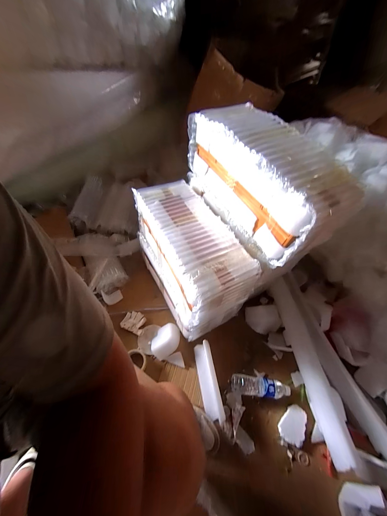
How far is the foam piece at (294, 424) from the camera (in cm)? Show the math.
Edge pixels: (296, 404), (296, 447)
True size ≈ 15.4 cm
Size in pixels = 447 - 404 = 43 px
Focal length ≈ 200 px
Depth = focal length × true size / size in pixels = 200 × 15.4 / 43 = 71.6 cm
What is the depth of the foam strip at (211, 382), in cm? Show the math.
Edge pixels: (202, 341), (221, 425)
True size ≈ 32.5 cm
Size in pixels = √((221 - 202)² + (425 - 341)²) = 86 px
Depth = focal length × true size / size in pixels = 200 × 32.5 / 86 = 75.6 cm
